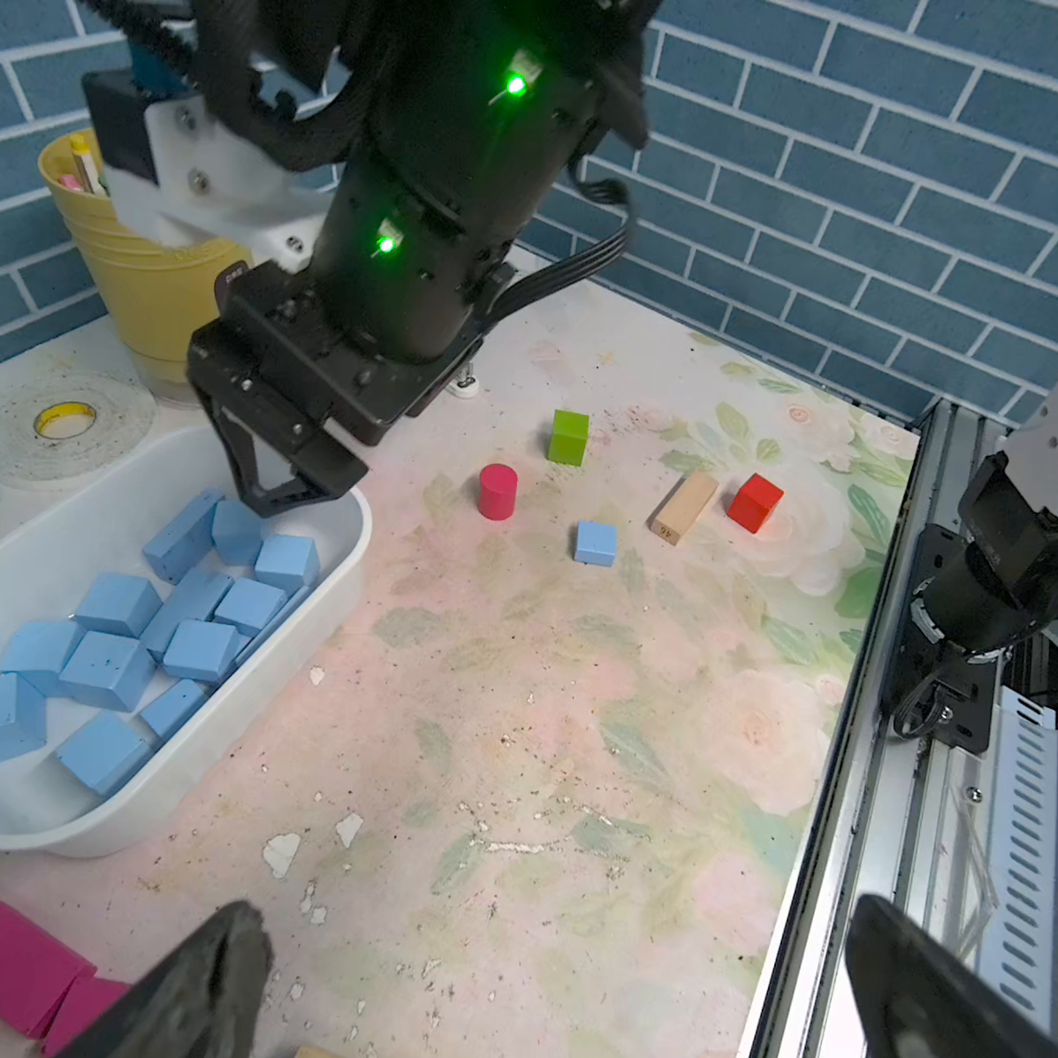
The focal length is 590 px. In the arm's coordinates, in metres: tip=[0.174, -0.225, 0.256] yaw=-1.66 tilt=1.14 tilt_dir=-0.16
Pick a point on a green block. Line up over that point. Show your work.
Green block: pixel (567, 444)
Where the gripper would land: (480, 1015)
Offset right in the picture ≈ 0.046 m
Offset up in the picture ≈ 0.370 m
Picture right, in the arm's axes = (cos(yaw), sin(yaw)) = (cos(-1.66), sin(-1.66)) = (-0.089, -0.996)
Picture up, in the arm's axes = (-sin(yaw), cos(yaw)) = (0.996, -0.089)
Move = offset right × picture right + offset up × picture up = 0.046 × (-0.089, -0.996) + 0.370 × (0.996, -0.089) = (0.364, -0.079) m
New position = tip + move = (0.174, -0.225) + (0.364, -0.079) = (0.538, -0.304) m
Length of the move = √(0.364² + (-0.079)²) = 0.372 m
Lined up before the move (within 0.02 m)? 0.372 ≥ 0.02, so no
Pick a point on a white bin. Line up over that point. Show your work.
White bin: pixel (19, 804)
Where the gripper would land: (480, 1015)
Offset right in the picture ≈ -0.245 m
Offset up in the picture ≈ 0.082 m
Picture right, in the arm's axes = (cos(yaw), sin(yaw)) = (cos(-1.66), sin(-1.66)) = (-0.089, -0.996)
Picture up, in the arm's axes = (-sin(yaw), cos(yaw)) = (0.996, -0.089)
Move = offset right × picture right + offset up × picture up = -0.245 × (-0.089, -0.996) + 0.082 × (0.996, -0.089) = (0.103, 0.237) m
New position = tip + move = (0.174, -0.225) + (0.103, 0.237) = (0.277, 0.012) m
Length of the move = √(0.103² + 0.237²) = 0.258 m
Lined up before the move (within 0.02 m)? 0.258 ≥ 0.02, so no
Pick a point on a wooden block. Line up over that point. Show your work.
Wooden block: pixel (691, 495)
Where the gripper would land: (480, 1015)
Offset right in the picture ≈ 0.154 m
Offset up in the picture ≈ 0.336 m
Picture right, in the arm's axes = (cos(yaw), sin(yaw)) = (cos(-1.66), sin(-1.66)) = (-0.089, -0.996)
Picture up, in the arm's axes = (-sin(yaw), cos(yaw)) = (0.996, -0.089)
Move = offset right × picture right + offset up × picture up = 0.154 × (-0.089, -0.996) + 0.336 × (0.996, -0.089) = (0.321, -0.183) m
New position = tip + move = (0.174, -0.225) + (0.321, -0.183) = (0.495, -0.408) m
Length of the move = √(0.321² + (-0.183)²) = 0.369 m
Lined up before the move (within 0.02 m)? 0.369 ≥ 0.02, so no
